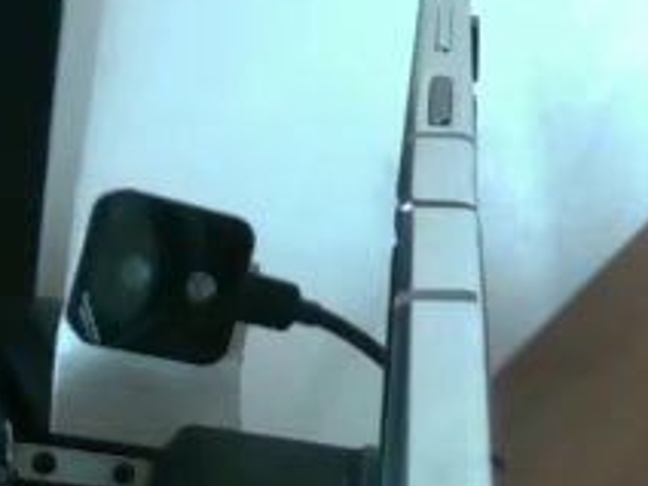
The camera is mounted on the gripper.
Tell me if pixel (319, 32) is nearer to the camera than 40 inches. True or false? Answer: true
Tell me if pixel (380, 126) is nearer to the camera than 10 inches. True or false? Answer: false
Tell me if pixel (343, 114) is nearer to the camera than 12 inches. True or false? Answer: false
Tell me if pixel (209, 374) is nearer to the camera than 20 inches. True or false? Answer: true
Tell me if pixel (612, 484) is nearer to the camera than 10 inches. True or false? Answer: false
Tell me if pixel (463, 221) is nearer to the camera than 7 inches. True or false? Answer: true
